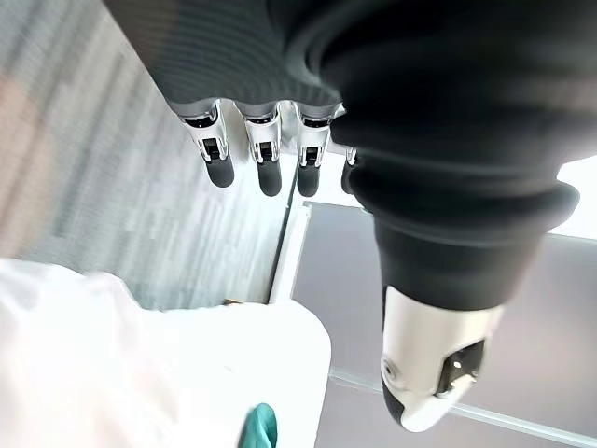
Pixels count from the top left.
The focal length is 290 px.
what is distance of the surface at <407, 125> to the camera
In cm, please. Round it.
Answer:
About 6 centimeters from the camera.
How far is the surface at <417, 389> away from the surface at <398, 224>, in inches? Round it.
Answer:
Around 2 inches.
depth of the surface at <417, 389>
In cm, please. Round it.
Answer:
Maybe 9 centimeters.
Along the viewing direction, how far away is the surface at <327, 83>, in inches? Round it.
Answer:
The depth is 3 inches.
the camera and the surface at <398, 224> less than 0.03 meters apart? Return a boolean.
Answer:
False
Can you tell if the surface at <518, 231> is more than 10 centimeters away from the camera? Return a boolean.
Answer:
False
